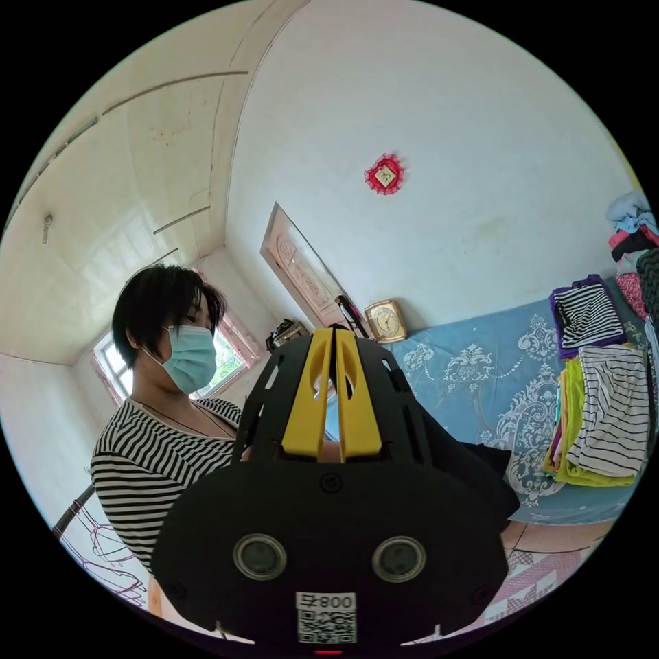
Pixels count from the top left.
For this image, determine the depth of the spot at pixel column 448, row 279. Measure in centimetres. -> 120.9cm
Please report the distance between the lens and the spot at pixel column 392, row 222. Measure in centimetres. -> 125.3cm
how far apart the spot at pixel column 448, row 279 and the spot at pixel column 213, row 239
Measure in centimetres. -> 427.7cm
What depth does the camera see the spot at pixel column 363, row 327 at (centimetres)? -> 222.2cm
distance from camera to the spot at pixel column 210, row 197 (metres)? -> 2.247m
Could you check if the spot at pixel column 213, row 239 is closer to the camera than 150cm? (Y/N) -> N
